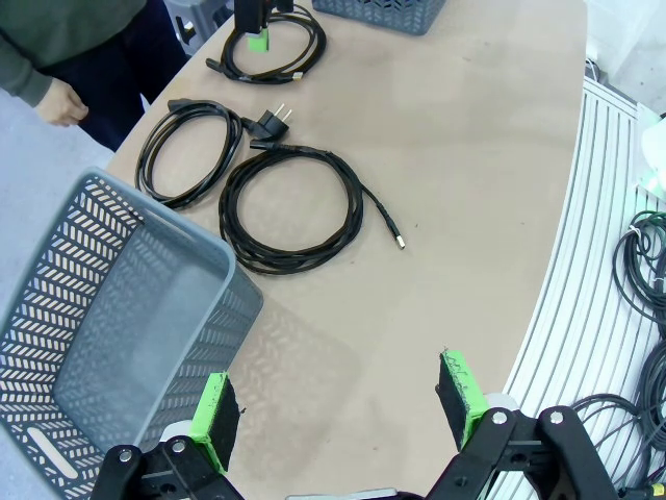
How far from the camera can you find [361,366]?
1.234 feet

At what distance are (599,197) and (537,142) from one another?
0.809 feet

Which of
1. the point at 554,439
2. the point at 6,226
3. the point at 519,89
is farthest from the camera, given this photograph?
the point at 6,226

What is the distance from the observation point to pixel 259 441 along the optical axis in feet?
1.183

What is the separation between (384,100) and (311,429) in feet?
1.347

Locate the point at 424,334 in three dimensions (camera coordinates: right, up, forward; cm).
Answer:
(9.6, -8.3, 38.0)

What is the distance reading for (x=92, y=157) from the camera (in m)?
1.533

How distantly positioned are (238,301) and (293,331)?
8.9cm

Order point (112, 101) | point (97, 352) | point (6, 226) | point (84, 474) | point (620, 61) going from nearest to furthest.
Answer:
1. point (84, 474)
2. point (97, 352)
3. point (112, 101)
4. point (620, 61)
5. point (6, 226)

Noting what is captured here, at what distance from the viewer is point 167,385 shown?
0.268 meters

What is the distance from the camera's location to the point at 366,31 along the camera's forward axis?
0.515 meters

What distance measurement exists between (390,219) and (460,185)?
3.90 inches

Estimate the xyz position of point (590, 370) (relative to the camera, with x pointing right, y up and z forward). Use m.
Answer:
(0.410, -0.182, 0.480)

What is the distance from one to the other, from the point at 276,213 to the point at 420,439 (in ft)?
0.974

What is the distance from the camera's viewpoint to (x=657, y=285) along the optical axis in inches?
19.43

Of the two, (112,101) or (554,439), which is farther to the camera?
(112,101)

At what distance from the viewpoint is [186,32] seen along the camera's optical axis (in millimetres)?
1538

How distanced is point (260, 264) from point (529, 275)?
304 mm

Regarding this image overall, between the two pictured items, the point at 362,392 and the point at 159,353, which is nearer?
the point at 362,392

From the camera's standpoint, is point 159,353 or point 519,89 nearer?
point 159,353

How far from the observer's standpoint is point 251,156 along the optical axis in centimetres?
46.1

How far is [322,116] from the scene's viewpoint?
0.470 metres

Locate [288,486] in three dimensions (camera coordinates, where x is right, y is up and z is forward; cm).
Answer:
(-4.6, -24.4, 34.4)
